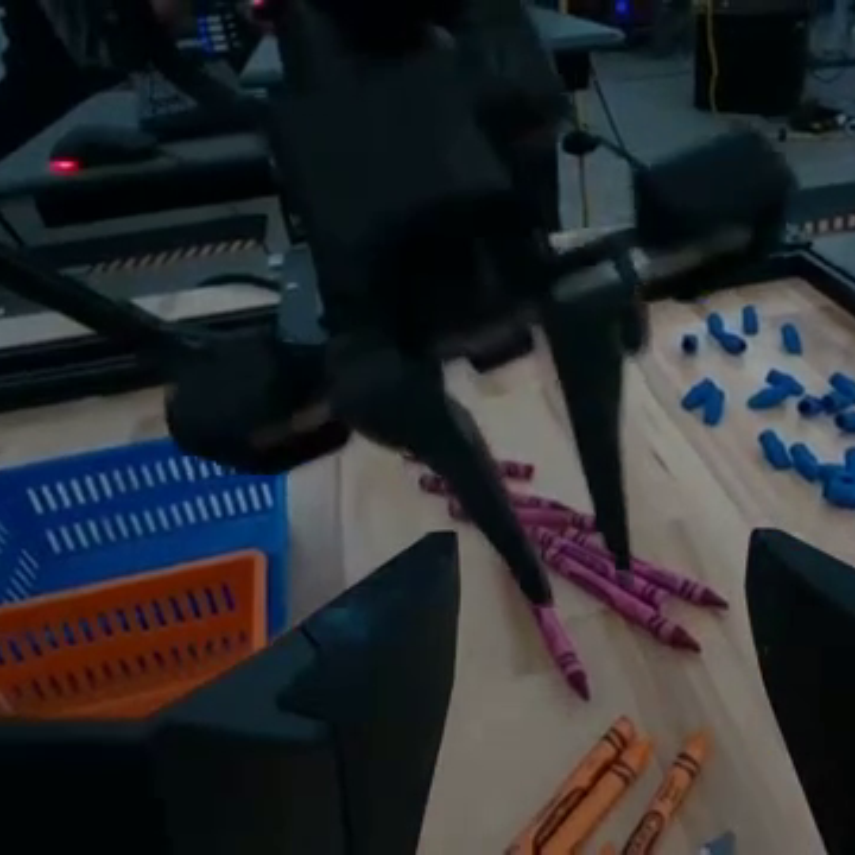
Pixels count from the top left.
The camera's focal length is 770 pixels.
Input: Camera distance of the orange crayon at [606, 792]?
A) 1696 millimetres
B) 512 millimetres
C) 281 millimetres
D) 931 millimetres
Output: C
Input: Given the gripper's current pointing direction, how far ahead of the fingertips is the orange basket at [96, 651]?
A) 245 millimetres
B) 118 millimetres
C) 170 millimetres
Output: C
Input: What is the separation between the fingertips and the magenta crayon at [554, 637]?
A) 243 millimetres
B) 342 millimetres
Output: A
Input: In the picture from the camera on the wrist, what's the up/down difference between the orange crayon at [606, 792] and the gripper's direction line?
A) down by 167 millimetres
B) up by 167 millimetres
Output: A
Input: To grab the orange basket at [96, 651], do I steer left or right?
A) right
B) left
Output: B
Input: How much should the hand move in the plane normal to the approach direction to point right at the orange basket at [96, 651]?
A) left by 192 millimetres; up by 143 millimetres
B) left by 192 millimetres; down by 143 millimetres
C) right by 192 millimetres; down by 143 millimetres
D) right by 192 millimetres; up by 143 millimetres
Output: B
